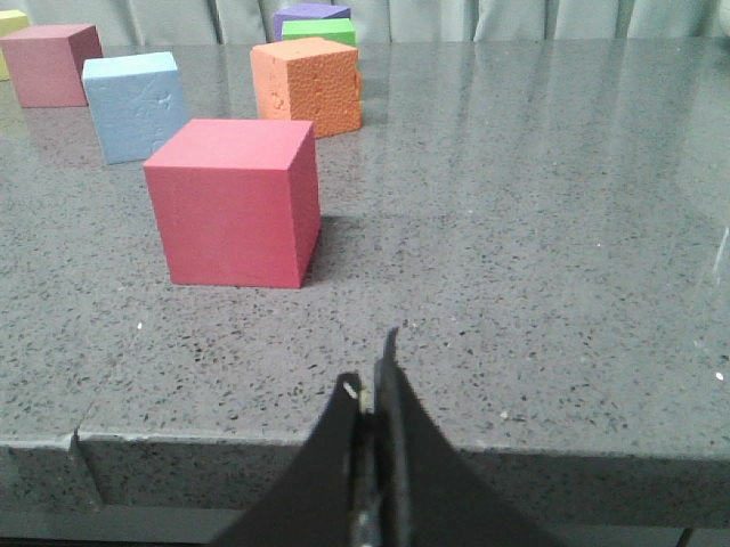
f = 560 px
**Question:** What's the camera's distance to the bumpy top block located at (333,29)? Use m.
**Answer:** 0.484 metres

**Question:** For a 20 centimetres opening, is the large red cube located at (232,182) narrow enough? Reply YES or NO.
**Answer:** YES

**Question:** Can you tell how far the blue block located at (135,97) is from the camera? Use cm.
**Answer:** 38.2 centimetres

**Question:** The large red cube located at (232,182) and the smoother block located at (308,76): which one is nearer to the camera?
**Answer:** the large red cube

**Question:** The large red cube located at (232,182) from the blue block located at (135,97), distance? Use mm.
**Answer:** 194 millimetres

